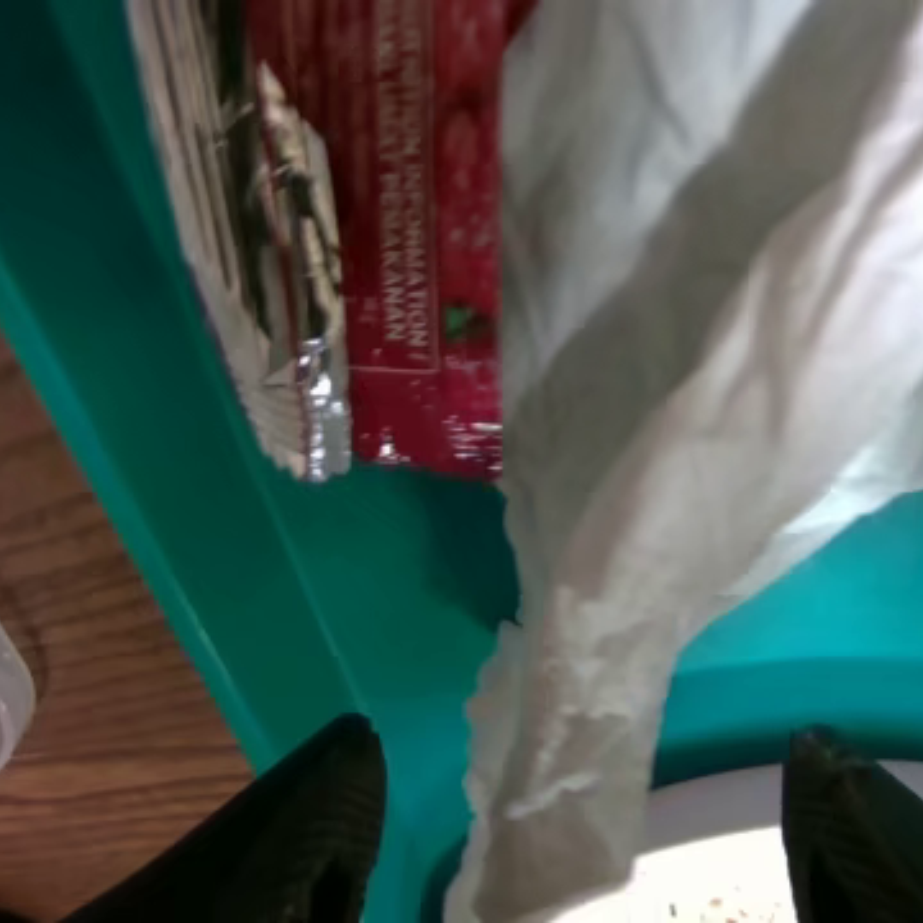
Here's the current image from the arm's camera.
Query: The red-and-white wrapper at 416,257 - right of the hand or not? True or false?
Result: False.
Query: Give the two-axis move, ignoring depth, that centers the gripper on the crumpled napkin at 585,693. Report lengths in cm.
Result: 0.1 to the right and 1.2 up
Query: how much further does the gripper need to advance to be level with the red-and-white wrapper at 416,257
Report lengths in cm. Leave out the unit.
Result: 1.2
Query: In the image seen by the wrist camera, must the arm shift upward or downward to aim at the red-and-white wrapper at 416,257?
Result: up
